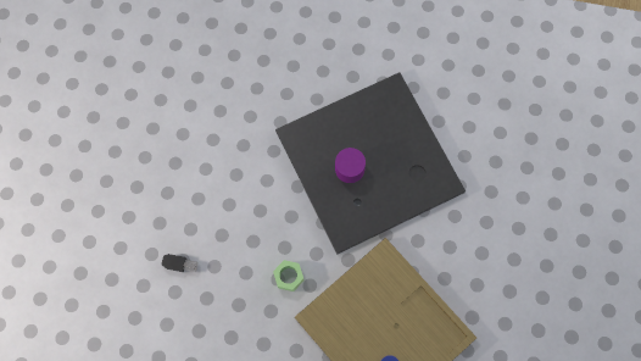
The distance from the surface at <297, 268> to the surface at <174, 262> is 0.15 m.
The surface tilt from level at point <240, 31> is 0 deg.
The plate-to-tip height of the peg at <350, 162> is 0.03 m.
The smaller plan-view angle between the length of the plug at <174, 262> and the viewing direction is 75 deg.
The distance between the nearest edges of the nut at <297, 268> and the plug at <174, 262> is 0.09 m.
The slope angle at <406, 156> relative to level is 0 deg.
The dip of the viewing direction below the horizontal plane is 74 deg.
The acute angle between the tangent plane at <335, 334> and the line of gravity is 90 deg.
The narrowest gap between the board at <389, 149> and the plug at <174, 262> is 0.15 m.
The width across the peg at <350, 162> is 0.04 m.
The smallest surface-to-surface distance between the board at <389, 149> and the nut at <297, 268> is 0.05 m.
